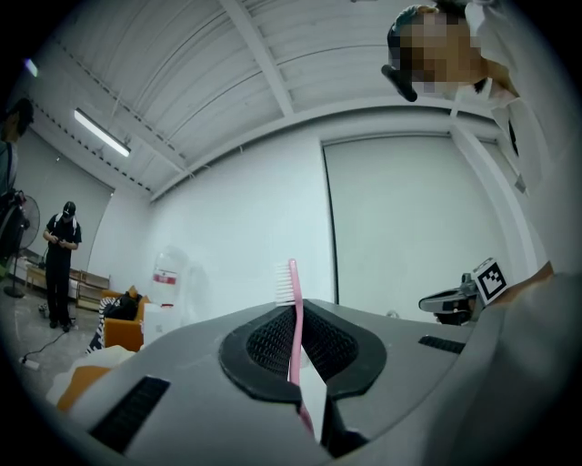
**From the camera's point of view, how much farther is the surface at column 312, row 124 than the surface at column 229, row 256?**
About 27.3 centimetres.

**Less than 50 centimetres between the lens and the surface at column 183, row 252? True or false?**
False.

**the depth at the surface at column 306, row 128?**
About 127.5 centimetres.

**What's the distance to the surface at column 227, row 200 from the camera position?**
About 123.7 centimetres.

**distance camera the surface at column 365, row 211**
About 92.6 centimetres.

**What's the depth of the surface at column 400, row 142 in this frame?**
About 101.7 centimetres.

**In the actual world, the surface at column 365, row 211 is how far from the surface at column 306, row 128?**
About 110.1 centimetres.

